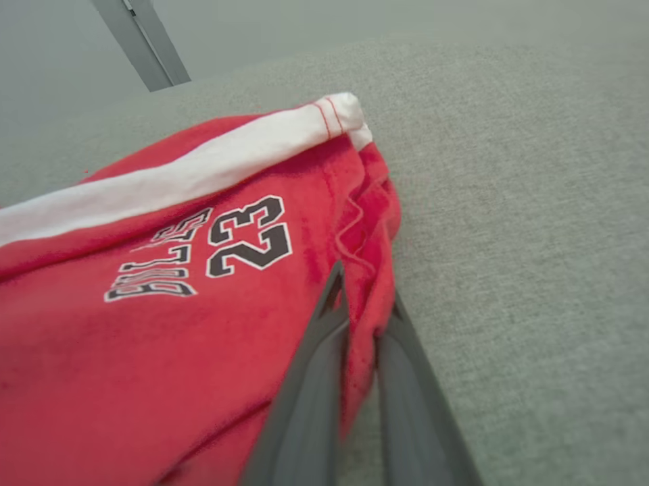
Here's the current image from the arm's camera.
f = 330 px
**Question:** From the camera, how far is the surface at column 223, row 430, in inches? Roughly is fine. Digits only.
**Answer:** 3

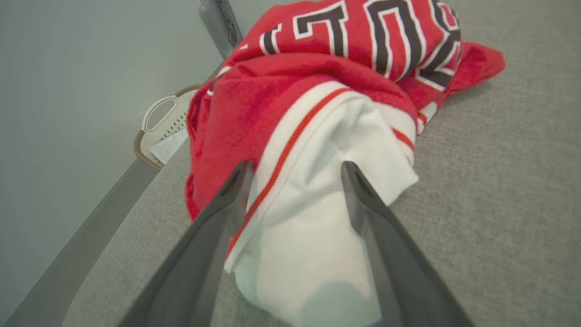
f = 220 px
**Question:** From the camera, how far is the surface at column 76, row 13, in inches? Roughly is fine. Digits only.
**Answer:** 14

